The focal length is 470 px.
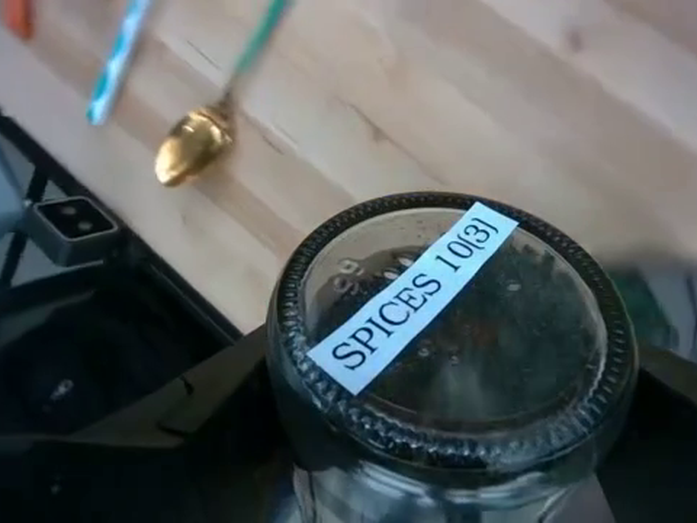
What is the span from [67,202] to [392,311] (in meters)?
0.382

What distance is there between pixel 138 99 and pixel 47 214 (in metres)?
0.106

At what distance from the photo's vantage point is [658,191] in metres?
0.231

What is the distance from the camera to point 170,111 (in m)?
0.355

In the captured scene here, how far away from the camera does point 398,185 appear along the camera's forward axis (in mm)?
292

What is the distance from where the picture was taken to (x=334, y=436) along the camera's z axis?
0.064 meters

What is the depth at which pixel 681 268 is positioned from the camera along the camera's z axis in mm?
233

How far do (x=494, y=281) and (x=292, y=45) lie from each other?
0.272m

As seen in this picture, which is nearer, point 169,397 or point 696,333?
point 169,397

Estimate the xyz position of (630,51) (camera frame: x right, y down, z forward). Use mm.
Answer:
(141, -105, 223)

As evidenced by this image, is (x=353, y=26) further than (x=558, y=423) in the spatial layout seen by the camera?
Yes

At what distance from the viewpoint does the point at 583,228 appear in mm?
250

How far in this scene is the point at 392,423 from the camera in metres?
0.062

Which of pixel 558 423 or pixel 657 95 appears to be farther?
pixel 657 95

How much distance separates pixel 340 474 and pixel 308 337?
2.0cm

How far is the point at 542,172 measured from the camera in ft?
0.833

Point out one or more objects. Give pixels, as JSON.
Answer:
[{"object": "glass spice jar", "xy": [453, 342]}]

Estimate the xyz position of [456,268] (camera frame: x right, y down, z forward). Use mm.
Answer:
(18, 1, 78)
